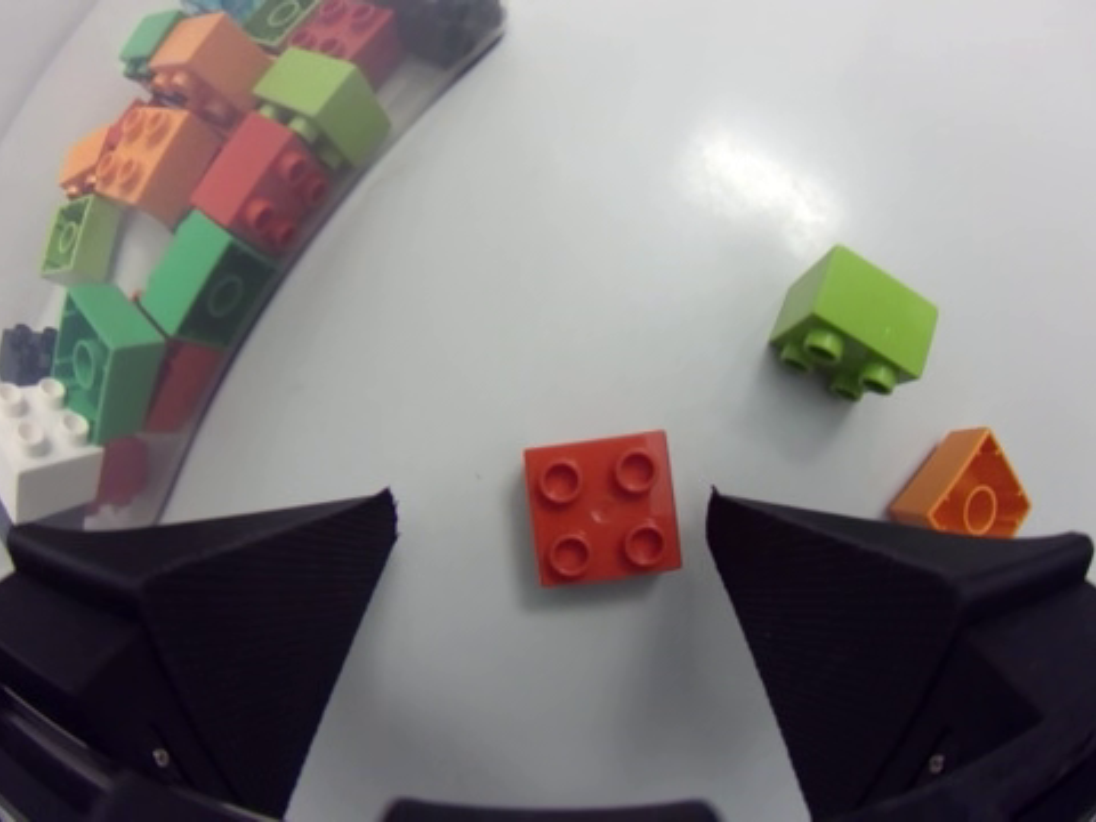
To fit around the red brick at pixel (606, 508), the fingers should spread 31 mm.
In camera coordinates, the green brick at pixel (857, 323) has a depth of 98 mm.
The real-world distance between the green brick at pixel (857, 323) and the orange brick at pixel (960, 485) is approximately 60 mm.
The red brick at pixel (606, 508) sits 109 mm from the camera.
